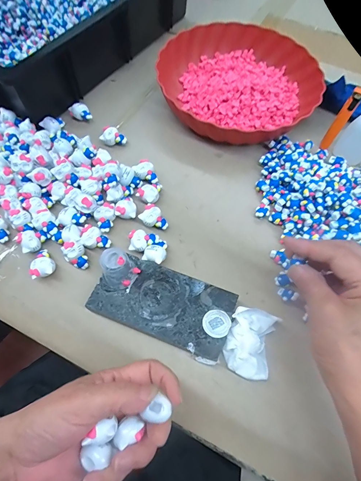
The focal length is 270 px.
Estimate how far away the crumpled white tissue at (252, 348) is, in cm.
27.9
